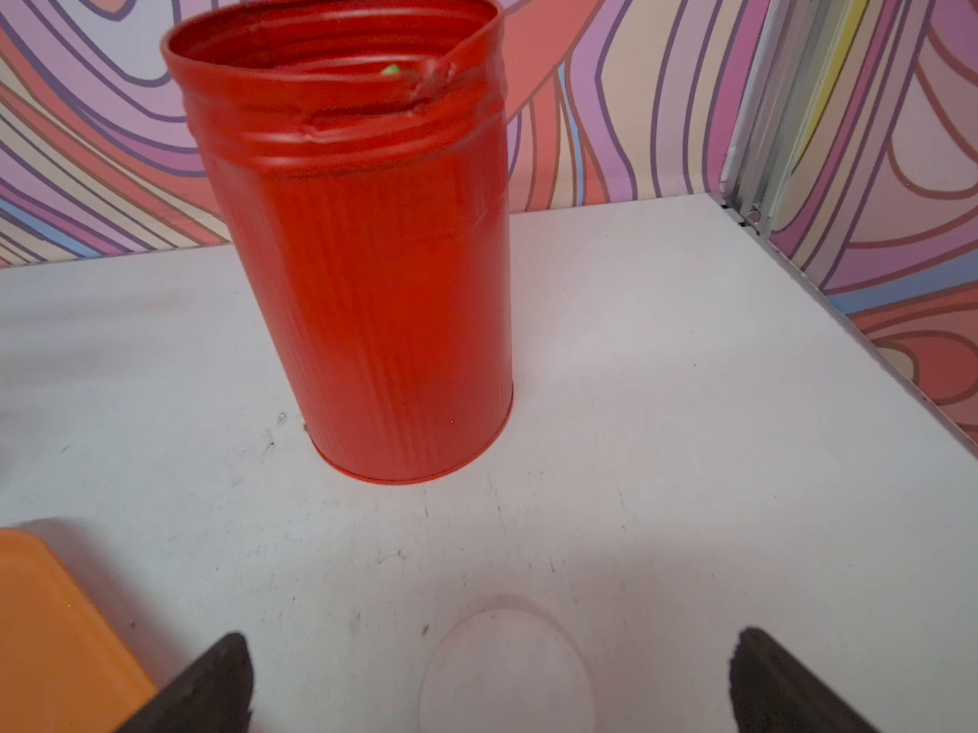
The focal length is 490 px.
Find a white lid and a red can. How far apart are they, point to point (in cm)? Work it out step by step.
White lid: at (508, 697), depth ≈ 15.2 cm
Red can: at (341, 91), depth ≈ 12.1 cm
Offset in the image plane ≈ 16.3 cm
Depth offset = 15.2 - 12.1 = 3.1 cm
Total distance = sqrt(offset in the image plane^2 + depth offset^2) = sqrt(16.3^2 + 3.1^2) = 16.6 cm
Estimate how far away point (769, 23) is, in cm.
36.7
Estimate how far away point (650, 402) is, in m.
0.25
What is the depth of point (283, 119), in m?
0.12
